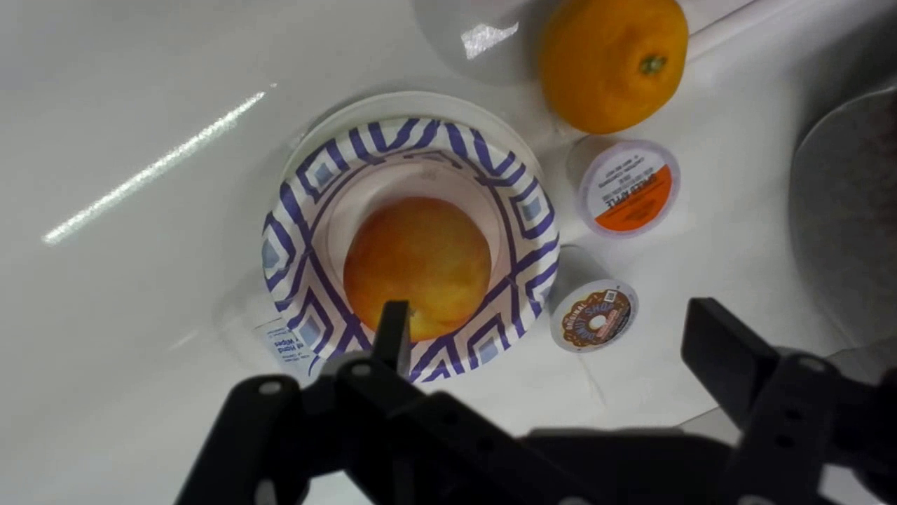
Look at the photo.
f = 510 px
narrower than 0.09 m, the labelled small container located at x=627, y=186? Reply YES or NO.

YES.

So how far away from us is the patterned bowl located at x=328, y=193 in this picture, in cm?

26.3 cm.

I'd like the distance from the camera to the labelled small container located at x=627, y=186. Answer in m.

0.245 m.

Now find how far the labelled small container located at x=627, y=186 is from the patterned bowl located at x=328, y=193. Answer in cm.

14.8 cm.

